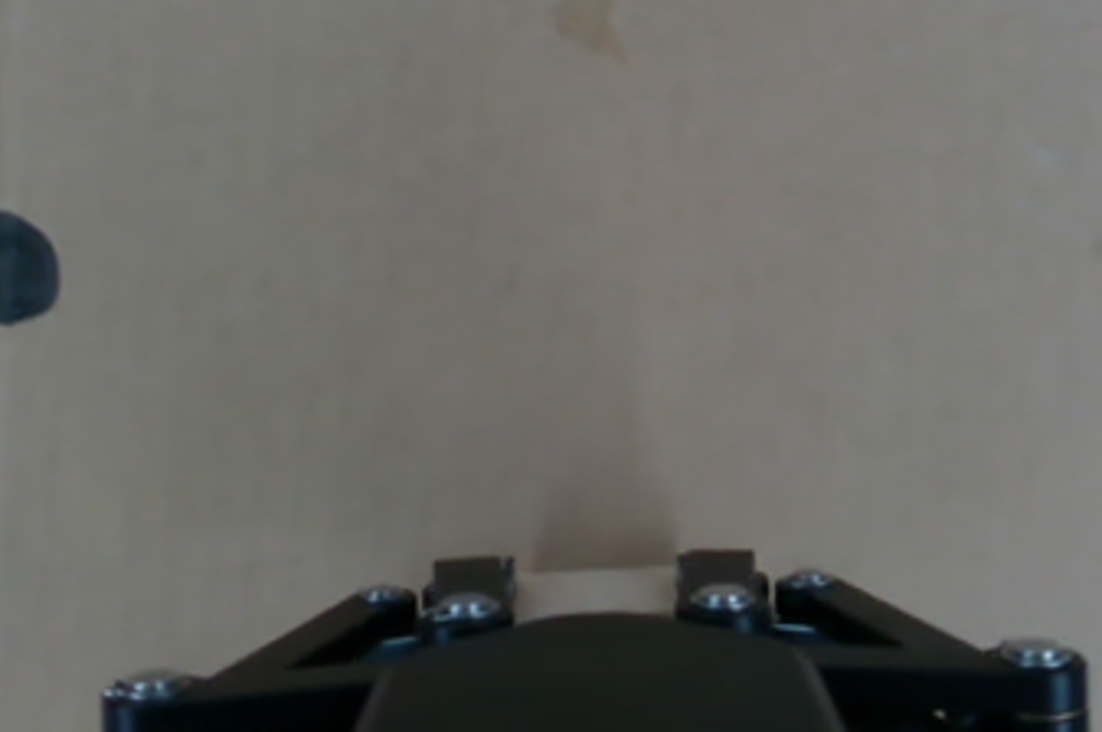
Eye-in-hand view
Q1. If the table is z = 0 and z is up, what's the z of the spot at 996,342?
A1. 0 mm

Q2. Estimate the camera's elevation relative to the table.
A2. 288 mm

